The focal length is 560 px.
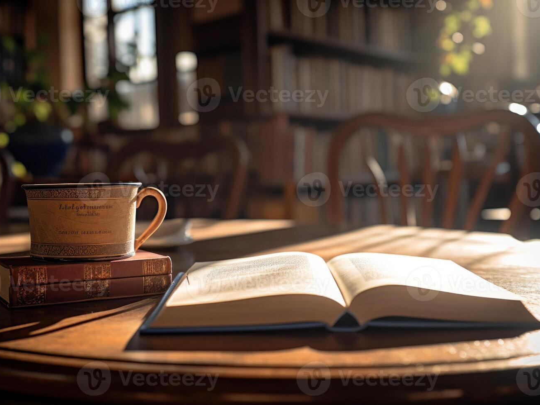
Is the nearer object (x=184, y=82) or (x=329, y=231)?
(x=329, y=231)

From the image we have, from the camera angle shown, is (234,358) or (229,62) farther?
(229,62)

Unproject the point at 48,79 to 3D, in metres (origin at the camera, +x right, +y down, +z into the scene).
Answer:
(-2.05, -1.13, 5.15)

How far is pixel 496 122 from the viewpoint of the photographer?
3.97 ft

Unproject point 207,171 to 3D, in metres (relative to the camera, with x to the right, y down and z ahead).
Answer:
(-0.34, -0.16, 2.99)

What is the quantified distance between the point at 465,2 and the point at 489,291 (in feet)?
13.7

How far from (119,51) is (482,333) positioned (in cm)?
518

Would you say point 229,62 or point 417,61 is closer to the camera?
point 229,62

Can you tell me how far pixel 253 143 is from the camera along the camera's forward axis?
9.06 feet

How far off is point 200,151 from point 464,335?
1.42 m

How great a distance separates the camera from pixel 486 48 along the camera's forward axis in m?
4.23

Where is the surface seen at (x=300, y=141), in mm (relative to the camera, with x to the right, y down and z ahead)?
(150, -301, 2778)

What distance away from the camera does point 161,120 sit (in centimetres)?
325

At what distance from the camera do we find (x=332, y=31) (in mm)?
3196

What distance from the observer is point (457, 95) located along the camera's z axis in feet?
13.2

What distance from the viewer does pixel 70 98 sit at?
3313 mm

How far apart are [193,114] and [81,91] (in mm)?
885

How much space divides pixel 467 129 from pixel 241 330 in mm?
1023

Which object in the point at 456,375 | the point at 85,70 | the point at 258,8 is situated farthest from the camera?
the point at 85,70

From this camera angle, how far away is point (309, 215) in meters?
2.88

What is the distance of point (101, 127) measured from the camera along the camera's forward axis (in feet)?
13.2

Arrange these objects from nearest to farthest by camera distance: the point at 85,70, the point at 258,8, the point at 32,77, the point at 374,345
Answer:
the point at 374,345, the point at 258,8, the point at 32,77, the point at 85,70

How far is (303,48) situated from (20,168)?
2050 mm
